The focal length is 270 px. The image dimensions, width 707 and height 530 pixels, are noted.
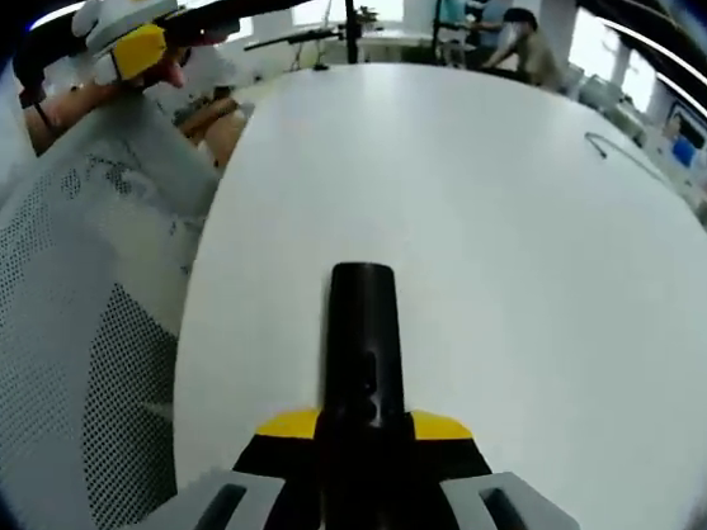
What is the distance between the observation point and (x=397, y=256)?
18.0 centimetres

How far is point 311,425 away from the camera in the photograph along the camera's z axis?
8.7cm

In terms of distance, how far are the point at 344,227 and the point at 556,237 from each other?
7.29 inches

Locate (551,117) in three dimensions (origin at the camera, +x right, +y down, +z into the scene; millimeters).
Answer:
(423, -334, 401)

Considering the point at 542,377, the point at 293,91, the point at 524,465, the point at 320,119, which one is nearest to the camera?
the point at 524,465

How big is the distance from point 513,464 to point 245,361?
163 mm

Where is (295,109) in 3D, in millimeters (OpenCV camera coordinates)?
(-91, -243, 362)

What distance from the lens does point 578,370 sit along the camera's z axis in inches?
4.71

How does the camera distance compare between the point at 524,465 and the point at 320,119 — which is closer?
the point at 524,465

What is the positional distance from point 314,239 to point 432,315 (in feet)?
0.321

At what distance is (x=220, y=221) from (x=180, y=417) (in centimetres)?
16.1

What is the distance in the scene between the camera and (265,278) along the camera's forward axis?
0.175 meters

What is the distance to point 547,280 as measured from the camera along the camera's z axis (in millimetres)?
162

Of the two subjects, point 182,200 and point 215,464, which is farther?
point 182,200

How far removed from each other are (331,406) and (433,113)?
0.389 metres

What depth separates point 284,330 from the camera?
0.152 metres

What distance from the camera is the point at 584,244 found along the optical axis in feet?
0.600

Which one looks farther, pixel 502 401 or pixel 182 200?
pixel 182 200

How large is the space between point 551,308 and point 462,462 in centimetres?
14.0

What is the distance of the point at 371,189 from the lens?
8.83 inches

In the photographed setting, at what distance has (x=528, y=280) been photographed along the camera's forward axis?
0.535 feet

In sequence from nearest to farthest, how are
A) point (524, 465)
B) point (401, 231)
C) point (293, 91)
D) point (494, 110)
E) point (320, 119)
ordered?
point (524, 465)
point (401, 231)
point (320, 119)
point (494, 110)
point (293, 91)

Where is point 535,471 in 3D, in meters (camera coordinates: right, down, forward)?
(0.100, 0.112, 0.089)
